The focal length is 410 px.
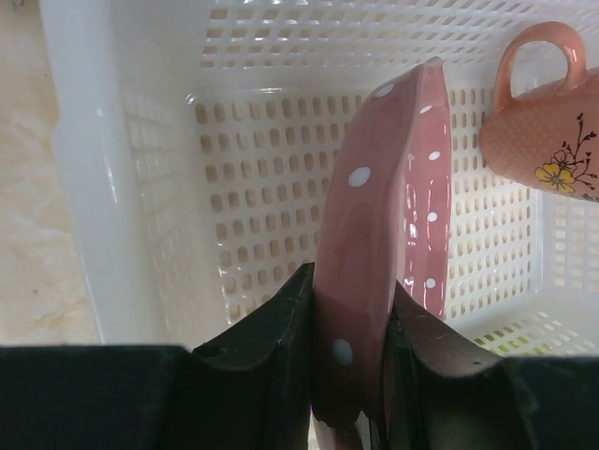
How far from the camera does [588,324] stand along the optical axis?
297 mm

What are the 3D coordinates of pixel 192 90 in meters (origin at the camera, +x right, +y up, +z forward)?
(-0.055, 0.070, 0.218)

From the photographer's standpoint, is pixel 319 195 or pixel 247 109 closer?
pixel 247 109

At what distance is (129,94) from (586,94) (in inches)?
8.55

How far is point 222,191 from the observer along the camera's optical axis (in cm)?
22.9

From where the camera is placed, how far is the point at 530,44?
0.226m

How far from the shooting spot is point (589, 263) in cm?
29.9

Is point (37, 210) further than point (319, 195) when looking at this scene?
No

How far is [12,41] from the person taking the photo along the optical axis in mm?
193

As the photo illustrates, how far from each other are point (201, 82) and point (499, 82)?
18.5 centimetres

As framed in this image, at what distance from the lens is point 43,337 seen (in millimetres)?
212

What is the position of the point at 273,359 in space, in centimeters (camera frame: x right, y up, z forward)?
(-0.4, -2.3, 7.0)

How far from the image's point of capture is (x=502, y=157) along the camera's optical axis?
0.869 feet

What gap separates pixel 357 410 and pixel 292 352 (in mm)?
35

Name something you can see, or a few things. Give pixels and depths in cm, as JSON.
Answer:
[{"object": "pink dotted plate", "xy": [390, 206], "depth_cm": 10.4}]

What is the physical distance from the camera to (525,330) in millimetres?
306

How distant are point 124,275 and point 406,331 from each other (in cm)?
8.2

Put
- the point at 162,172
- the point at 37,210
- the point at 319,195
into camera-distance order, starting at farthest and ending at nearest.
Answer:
the point at 319,195 > the point at 37,210 > the point at 162,172
